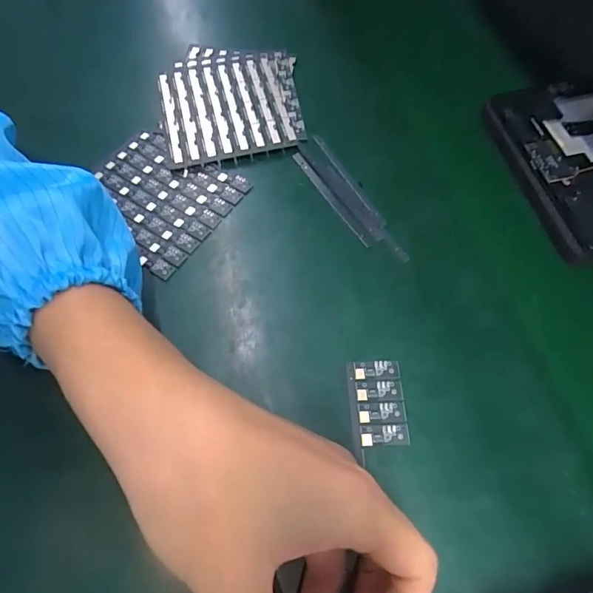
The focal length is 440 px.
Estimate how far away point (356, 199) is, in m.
0.311
